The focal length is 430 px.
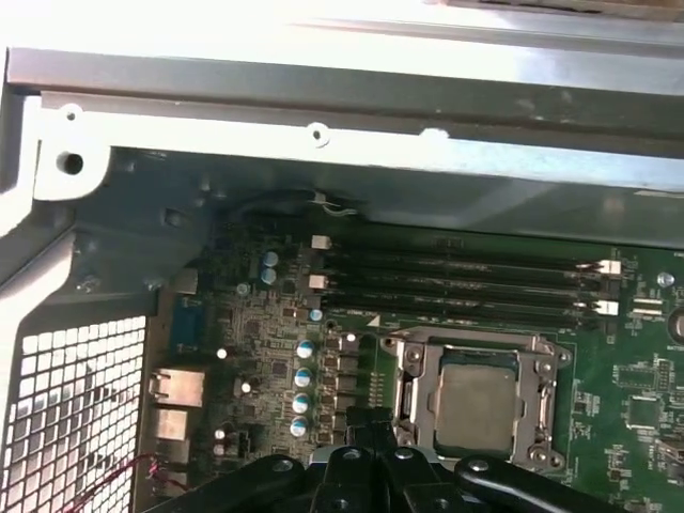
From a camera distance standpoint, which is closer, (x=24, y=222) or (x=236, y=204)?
(x=24, y=222)

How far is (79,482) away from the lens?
154 mm

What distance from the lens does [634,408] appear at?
0.23 metres

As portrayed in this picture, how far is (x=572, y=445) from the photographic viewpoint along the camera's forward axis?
225 mm

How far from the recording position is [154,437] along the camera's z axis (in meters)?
0.20

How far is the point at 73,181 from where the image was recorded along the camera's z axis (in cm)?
8.6

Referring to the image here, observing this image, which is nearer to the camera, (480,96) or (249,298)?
(480,96)

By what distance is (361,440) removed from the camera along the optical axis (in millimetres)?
128

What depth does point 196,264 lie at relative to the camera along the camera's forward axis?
0.744ft

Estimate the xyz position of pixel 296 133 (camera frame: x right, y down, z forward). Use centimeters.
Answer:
(-0.8, -2.5, 8.3)

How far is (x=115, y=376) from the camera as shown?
173 millimetres

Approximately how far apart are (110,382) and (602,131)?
0.603 ft

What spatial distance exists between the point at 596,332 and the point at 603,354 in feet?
0.04

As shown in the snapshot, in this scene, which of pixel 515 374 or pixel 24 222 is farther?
pixel 515 374

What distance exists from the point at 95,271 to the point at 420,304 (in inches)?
6.23

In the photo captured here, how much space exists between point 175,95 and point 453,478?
0.11m

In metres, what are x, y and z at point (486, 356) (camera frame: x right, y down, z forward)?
(0.078, 0.050, 0.223)
